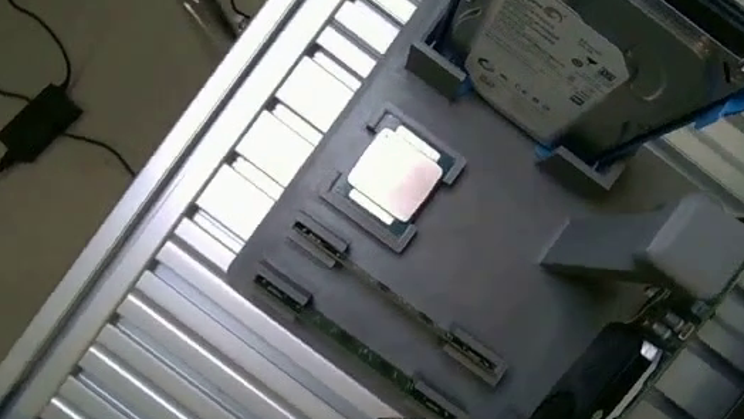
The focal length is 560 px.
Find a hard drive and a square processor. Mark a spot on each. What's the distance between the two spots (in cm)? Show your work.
Hard drive: pixel (602, 46), depth ≈ 20.5 cm
Square processor: pixel (396, 173), depth ≈ 30.8 cm
Offset across the image ≈ 7.4 cm
Depth offset = 30.8 - 20.5 = 10.3 cm
Straight-line distance = √(offset across the image² + depth offset²) = √(7.4² + 10.3²) = 12.7 cm
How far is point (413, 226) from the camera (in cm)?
31.2
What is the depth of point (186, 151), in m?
0.333
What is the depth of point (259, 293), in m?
0.303
